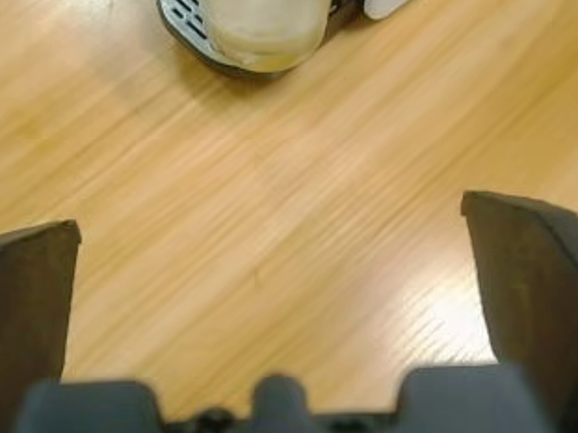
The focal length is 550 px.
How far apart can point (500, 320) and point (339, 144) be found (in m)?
0.20

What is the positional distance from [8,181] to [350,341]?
7.72 inches

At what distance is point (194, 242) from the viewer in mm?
281

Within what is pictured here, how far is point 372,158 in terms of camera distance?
304 millimetres

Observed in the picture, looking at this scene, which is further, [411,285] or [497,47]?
[497,47]

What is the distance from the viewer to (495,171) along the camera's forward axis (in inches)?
12.00

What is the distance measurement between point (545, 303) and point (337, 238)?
191 millimetres

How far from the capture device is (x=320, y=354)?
0.26m

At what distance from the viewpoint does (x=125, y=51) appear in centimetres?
32.2

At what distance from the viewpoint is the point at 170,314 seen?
0.872 ft

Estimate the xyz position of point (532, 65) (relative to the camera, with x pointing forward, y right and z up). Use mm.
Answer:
(332, 140, 86)

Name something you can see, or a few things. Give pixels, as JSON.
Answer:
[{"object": "drip tray", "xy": [194, 6]}]

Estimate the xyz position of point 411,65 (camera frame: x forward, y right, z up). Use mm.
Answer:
(329, 70, 86)

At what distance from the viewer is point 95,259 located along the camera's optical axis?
274 mm

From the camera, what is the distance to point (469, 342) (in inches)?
10.57

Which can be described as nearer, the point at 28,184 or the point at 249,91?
the point at 28,184

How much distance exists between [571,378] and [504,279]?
2.9cm
